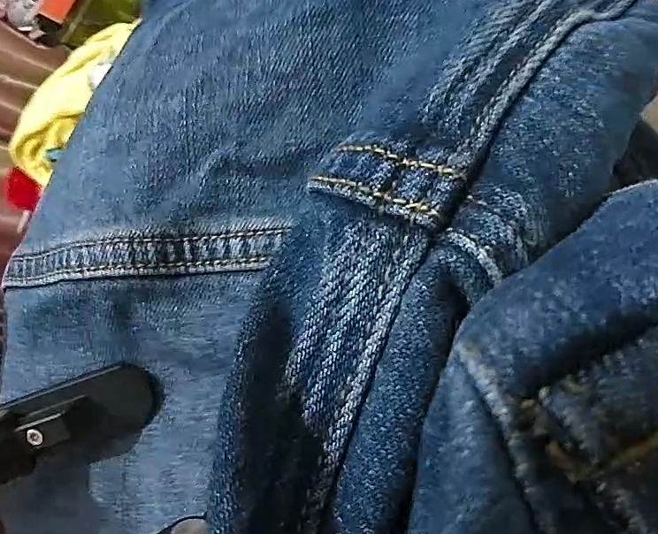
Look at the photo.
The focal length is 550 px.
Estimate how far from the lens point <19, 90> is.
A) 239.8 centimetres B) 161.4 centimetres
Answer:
B)
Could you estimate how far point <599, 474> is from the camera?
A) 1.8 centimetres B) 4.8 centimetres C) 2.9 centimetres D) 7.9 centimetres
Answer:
B)
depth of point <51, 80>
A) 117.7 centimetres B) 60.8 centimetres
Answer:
B)
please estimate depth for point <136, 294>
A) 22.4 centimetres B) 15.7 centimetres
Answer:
B)
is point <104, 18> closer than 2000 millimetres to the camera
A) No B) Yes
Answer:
B)
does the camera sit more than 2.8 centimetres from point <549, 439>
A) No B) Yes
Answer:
B)
